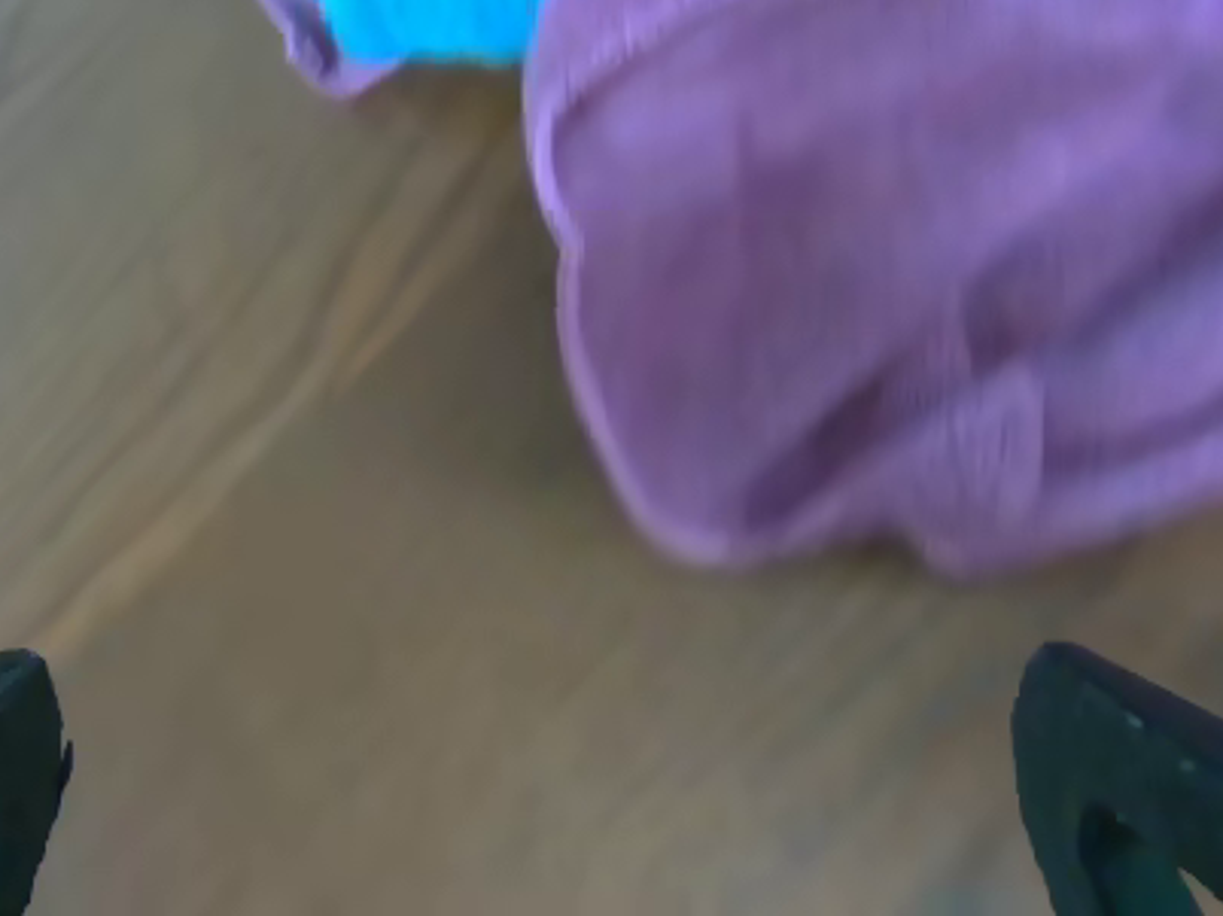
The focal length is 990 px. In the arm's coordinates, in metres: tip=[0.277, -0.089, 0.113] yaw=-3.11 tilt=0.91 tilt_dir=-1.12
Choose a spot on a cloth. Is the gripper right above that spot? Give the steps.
Cloth: at (990, 217)
Spot straight below the gripper: (810, 742)
Gap right in the picture ~ 0.050 m
Gap up in the picture ~ 0.094 m
Picture right, in the arm's axes = (cos(yaw), sin(yaw)) = (cos(-3.11), sin(-3.11)) = (-1.000, -0.032)
Picture up, in the arm's axes = (-sin(yaw), cos(yaw)) = (0.032, -1.000)
Move = gap right * picture right + gap up * picture up = 0.050 * (-1.000, -0.032) + 0.094 * (0.032, -1.000) = (-0.047, -0.096) m
Target = tip + move = (0.277, -0.089) + (-0.047, -0.096) = (0.230, -0.185) m
Length of the move = sqrt((-0.047)**2 + (-0.096)**2) = 0.107 m
Lined up (within 0.02 m)? 0.107 >= 0.02, so no
